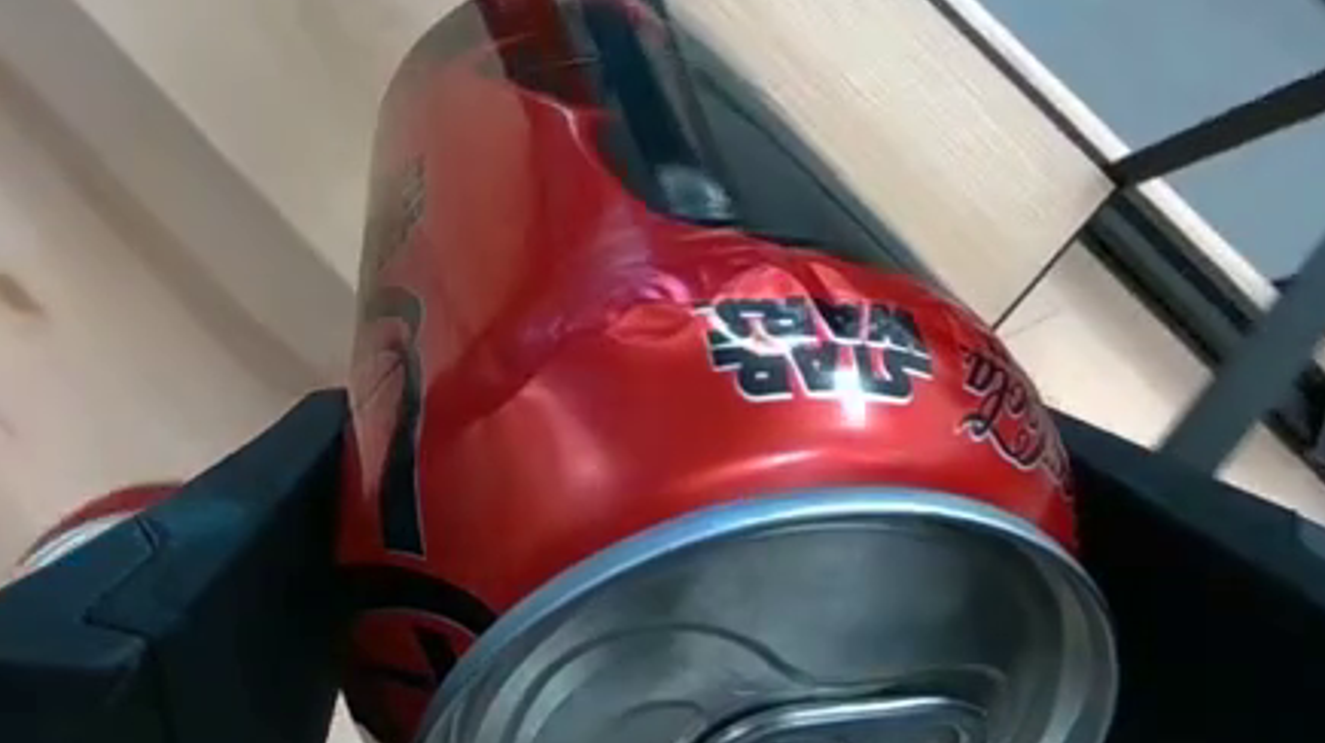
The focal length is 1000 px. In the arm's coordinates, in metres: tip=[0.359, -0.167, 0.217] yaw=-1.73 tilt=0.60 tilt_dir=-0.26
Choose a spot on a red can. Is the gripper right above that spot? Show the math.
Red can: at (732, 619)
Spot straight below the gripper: (711, 447)
Error right in the image ~ -0.006 m, after correcting for the viewing angle (in raw pixels, the point is right of the landing spot)
Error up in the image ~ -0.014 m
Image right, in the arm's axes = (cos(yaw), sin(yaw)) = (cos(-1.73), sin(-1.73)) = (-0.159, -0.987)
Image up, in the arm's axes = (-sin(yaw), cos(yaw)) = (0.987, -0.159)
Move = error right * image right + error up * image up = -0.006 * (-0.159, -0.987) + (-0.014) * (0.987, -0.159) = (-0.013, 0.008) m
Goal = tip + move = (0.359, -0.167) + (-0.013, 0.008) = (0.346, -0.159) m
Distance to move = sqrt((-0.013)**2 + 0.008**2) = 0.015 m
Lined up (within 0.02 m)? 0.015 < 0.02, so yes
